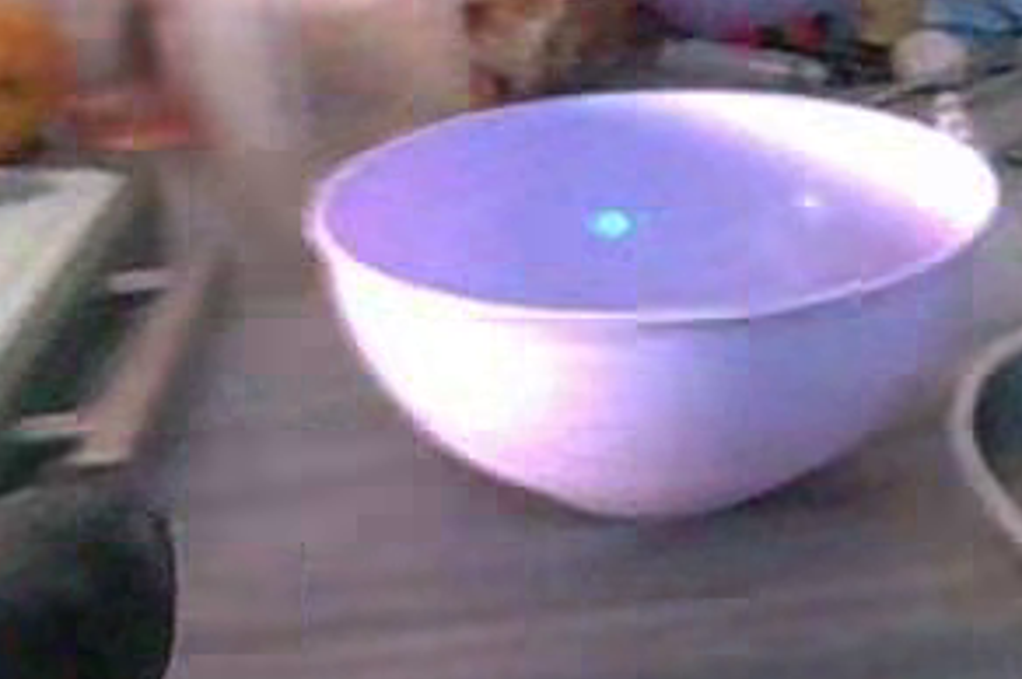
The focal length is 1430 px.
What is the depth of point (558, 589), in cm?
28.2
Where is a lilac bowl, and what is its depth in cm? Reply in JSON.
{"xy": [551, 285], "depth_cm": 34.6}
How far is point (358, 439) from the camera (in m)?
0.340
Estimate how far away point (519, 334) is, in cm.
24.5
